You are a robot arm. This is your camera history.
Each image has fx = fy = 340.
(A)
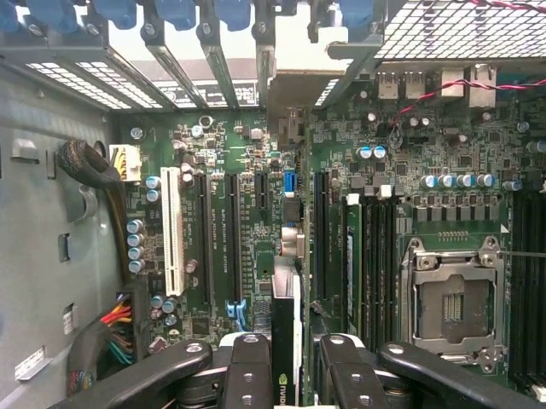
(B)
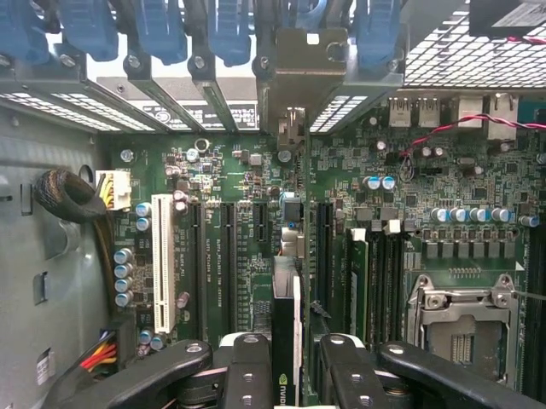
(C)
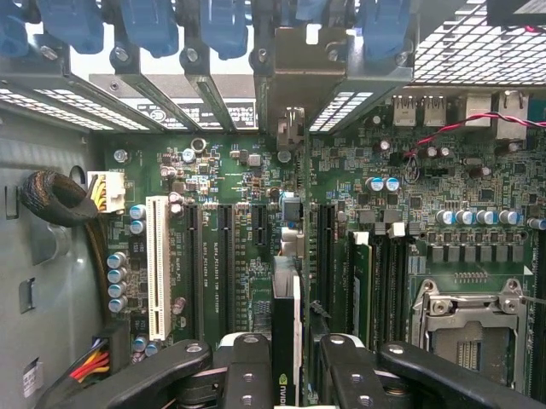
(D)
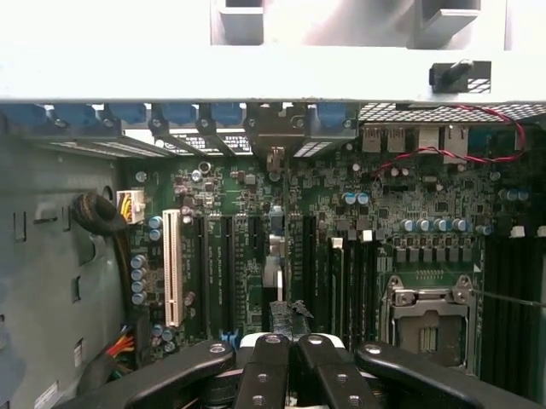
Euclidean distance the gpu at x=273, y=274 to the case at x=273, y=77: 11 centimeters
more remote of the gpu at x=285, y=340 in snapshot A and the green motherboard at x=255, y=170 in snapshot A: The green motherboard
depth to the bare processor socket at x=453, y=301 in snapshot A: 24 centimeters
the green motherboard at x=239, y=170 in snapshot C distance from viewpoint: 21 centimeters
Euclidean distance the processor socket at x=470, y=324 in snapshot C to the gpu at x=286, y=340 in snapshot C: 16 centimeters
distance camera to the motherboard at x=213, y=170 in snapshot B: 21 centimeters
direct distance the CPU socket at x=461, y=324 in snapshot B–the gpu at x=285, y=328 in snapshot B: 16 centimeters
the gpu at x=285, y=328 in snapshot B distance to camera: 12 centimeters
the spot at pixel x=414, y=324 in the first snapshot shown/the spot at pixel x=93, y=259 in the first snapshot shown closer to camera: The spot at pixel x=93, y=259 in the first snapshot shown
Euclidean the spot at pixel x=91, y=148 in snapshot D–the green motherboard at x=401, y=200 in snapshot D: 21 centimeters
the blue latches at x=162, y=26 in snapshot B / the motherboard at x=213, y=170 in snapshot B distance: 13 centimeters
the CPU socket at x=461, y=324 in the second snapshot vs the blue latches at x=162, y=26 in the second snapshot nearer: The blue latches
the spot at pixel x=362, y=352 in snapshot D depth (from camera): 10 centimeters
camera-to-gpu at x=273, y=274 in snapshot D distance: 19 centimeters
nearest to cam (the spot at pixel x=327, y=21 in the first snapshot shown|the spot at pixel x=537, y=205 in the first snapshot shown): The spot at pixel x=327, y=21 in the first snapshot shown
